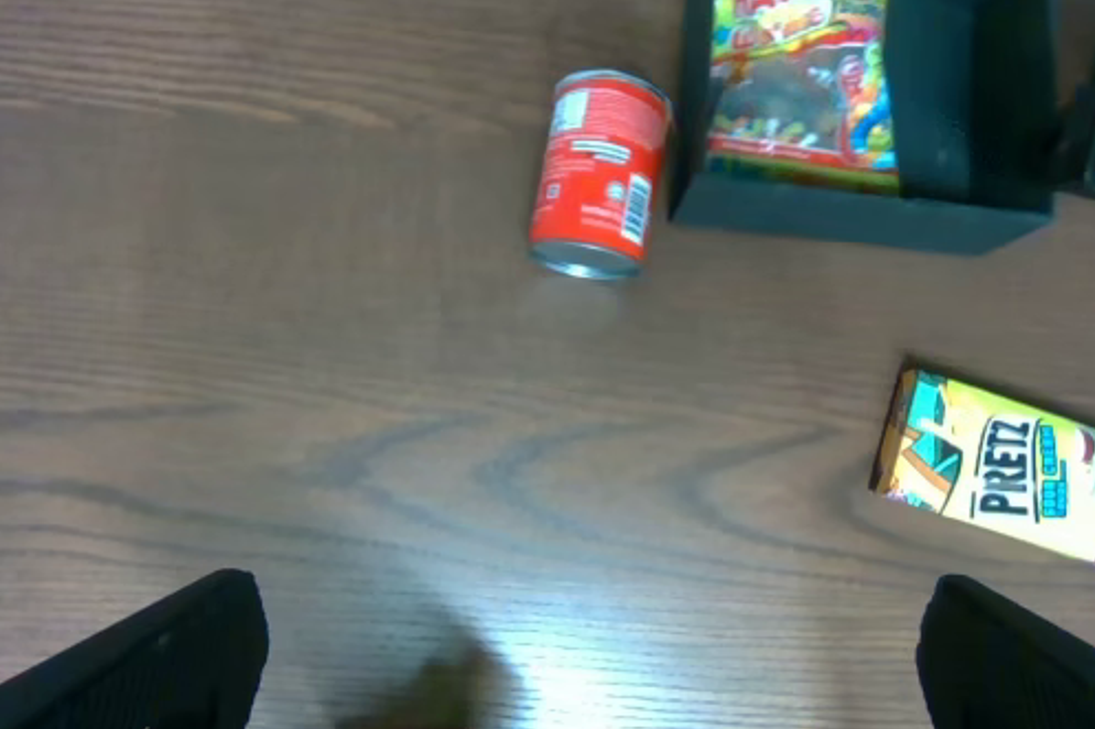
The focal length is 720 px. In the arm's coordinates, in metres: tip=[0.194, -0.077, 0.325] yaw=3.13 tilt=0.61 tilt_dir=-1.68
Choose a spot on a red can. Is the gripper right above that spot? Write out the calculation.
Red can: pixel (609, 133)
Spot straight below the gripper: (547, 498)
Offset right in the image ≈ 0.029 m
Offset up in the image ≈ 0.199 m
Image right, in the arm's axes = (cos(yaw), sin(yaw)) = (cos(3.13), sin(3.13)) = (-1.000, 0.012)
Image up, in the arm's axes = (-sin(yaw), cos(yaw)) = (-0.012, -1.000)
Move = offset right * image right + offset up * image up = 0.029 * (-1.000, 0.012) + 0.199 * (-0.012, -1.000) = (-0.031, -0.199) m
Target = tip + move = (0.194, -0.077) + (-0.031, -0.199) = (0.163, -0.276) m
Length of the move = sqrt((-0.031)^2 + (-0.199)^2) = 0.201 m
Lined up (within 0.02 m)? 0.201 >= 0.02, so no
